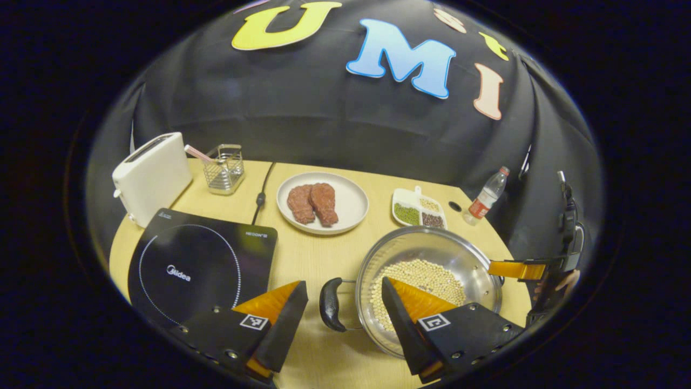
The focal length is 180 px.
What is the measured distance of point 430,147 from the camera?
1.893 ft

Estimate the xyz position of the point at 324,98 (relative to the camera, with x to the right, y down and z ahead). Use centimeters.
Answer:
(-6.3, -34.6, 43.7)

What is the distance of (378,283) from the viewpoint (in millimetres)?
240

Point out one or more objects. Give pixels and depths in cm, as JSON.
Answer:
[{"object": "pot", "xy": [429, 286], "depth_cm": 24.9}]

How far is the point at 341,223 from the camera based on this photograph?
14.28 inches

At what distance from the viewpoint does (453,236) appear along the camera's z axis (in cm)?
28.0

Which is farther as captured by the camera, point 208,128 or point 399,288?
point 208,128

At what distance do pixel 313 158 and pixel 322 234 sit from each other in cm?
34.6

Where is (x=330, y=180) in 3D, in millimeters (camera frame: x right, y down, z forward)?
(-39, -59, 471)

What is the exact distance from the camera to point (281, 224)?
338mm

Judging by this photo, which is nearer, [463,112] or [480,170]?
[463,112]

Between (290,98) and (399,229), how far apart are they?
501 mm

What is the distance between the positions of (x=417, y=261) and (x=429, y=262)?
28 millimetres

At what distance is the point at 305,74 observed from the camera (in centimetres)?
37.2

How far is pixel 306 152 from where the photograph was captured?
1.826 feet

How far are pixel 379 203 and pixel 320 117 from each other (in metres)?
0.349

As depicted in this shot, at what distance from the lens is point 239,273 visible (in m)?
0.184
